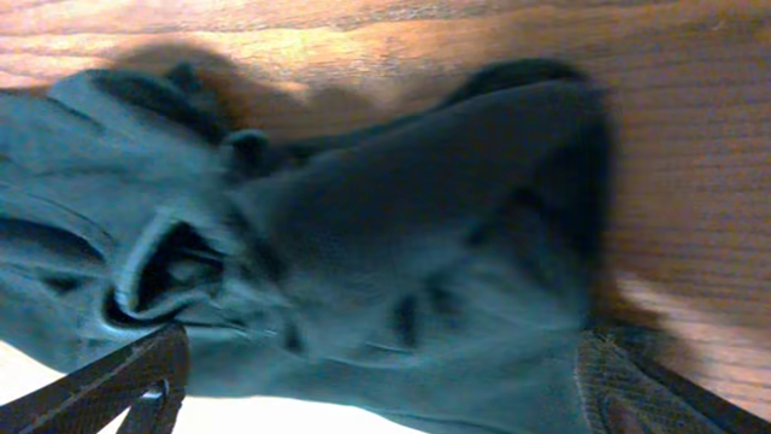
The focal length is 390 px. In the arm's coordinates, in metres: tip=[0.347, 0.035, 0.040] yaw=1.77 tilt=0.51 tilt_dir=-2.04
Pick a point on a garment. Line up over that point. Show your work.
Garment: pixel (368, 259)
Going straight down, the gripper lands at: (428, 307)
Offset right in the picture ≈ -0.018 m
Offset up in the picture ≈ 0.016 m
Picture right, in the arm's axes = (cos(yaw), sin(yaw)) = (cos(1.77), sin(1.77)) = (-0.198, 0.980)
Picture up, in the arm's axes = (-sin(yaw), cos(yaw)) = (-0.980, -0.198)
Move = offset right * picture right + offset up * picture up = -0.018 * (-0.198, 0.980) + 0.016 * (-0.980, -0.198) = (-0.012, -0.021) m
Target = tip + move = (0.347, 0.035) + (-0.012, -0.021) = (0.335, 0.014) m
Length of the move = sqrt((-0.012)^2 + (-0.021)^2) = 0.024 m
Already lined up (within 0.02 m)? 0.024 >= 0.02, so no
